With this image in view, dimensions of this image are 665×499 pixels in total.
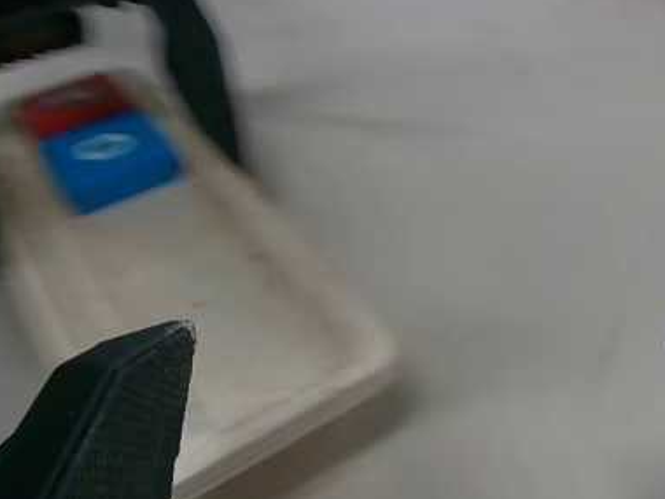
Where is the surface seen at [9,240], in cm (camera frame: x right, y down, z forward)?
(-8.4, -0.2, 18.4)

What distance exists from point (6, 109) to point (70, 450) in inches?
7.55

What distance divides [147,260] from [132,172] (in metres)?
0.029

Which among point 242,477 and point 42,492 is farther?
point 242,477

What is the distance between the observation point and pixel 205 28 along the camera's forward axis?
0.191 m

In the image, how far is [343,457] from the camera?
14.2cm

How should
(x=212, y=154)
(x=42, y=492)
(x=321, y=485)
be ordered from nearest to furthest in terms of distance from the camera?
(x=42, y=492) < (x=321, y=485) < (x=212, y=154)

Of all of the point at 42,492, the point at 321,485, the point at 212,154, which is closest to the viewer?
the point at 42,492

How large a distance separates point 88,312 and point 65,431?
10.4 centimetres

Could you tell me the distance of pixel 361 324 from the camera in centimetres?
15.8

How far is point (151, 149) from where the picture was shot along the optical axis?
19.9cm

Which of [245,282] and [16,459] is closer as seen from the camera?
[16,459]

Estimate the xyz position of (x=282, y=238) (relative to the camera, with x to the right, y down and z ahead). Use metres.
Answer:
(-0.013, -0.003, 0.180)

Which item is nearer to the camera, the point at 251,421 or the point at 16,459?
the point at 16,459

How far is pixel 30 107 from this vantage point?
0.221 metres

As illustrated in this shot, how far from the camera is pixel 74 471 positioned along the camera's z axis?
0.063 metres

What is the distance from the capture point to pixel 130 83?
22.9 centimetres

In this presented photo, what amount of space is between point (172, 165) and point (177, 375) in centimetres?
11.4

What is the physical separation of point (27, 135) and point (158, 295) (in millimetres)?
81

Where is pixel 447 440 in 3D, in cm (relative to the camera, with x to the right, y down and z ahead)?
(2.4, 4.0, 14.4)

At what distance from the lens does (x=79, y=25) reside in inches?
8.54

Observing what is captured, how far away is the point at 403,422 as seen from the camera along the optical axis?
0.147 m

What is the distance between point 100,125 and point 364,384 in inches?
4.65
